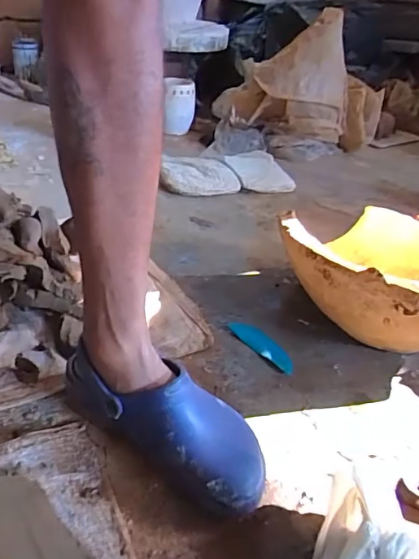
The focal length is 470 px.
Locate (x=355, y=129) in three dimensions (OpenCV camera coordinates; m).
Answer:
(0.437, -0.450, 1.573)

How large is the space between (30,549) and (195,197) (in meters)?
0.879

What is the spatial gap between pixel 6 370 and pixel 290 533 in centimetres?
38.7

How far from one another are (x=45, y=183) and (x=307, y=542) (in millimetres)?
952

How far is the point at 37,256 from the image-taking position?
23.03 inches

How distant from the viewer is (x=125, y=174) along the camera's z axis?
0.425 metres

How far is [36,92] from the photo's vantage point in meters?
1.683

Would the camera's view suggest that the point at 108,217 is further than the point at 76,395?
No

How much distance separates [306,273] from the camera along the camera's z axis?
69.3cm

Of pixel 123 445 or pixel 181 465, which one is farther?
pixel 123 445

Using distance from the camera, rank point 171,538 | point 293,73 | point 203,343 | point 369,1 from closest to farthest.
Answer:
point 171,538 → point 203,343 → point 293,73 → point 369,1

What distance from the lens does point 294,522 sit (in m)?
0.466

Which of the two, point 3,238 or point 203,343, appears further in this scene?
point 203,343

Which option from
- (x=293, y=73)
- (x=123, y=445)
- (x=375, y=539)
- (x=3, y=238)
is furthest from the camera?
(x=293, y=73)

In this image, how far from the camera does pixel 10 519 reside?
365 millimetres

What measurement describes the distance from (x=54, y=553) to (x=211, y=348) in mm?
370

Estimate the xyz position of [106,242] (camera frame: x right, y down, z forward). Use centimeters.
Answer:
(-9.9, -3.4, 44.4)

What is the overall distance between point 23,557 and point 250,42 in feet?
6.586

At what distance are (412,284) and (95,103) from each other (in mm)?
419

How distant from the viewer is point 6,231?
596 millimetres

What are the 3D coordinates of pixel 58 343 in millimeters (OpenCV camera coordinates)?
(-208, 88, 622)

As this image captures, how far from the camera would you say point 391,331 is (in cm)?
62.0

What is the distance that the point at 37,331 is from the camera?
25.36 inches
